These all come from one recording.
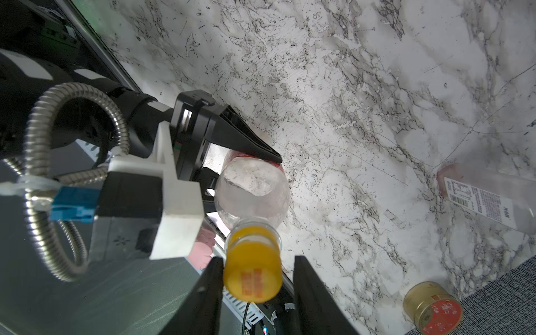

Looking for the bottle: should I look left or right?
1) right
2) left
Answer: 1) right
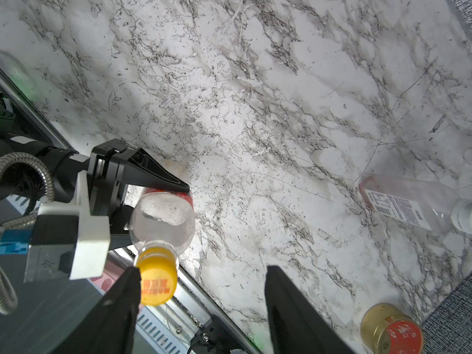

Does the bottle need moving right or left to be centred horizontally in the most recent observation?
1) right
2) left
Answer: 1) right
